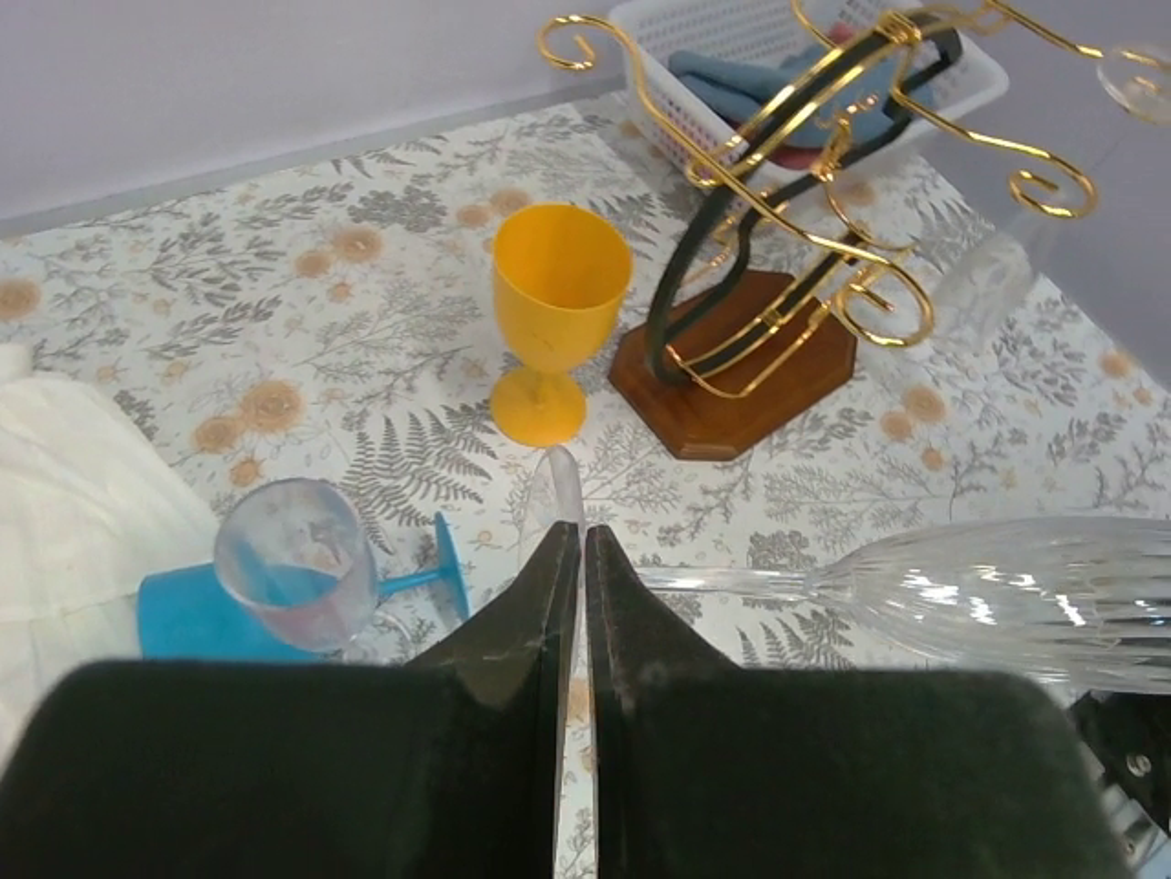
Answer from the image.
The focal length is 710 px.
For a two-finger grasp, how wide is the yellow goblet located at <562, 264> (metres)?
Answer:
I'd put it at 0.070 metres.
